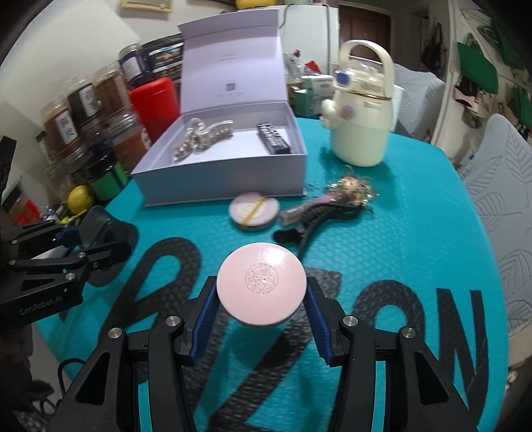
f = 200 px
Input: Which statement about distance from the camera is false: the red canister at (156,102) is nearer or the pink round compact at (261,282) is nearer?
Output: the red canister is nearer
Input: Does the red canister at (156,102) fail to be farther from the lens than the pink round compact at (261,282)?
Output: no
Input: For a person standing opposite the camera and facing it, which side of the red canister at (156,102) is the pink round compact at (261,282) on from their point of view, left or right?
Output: left
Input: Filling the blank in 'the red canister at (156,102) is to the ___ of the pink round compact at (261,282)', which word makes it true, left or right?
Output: left
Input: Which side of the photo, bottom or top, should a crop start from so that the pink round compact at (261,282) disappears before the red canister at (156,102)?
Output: bottom
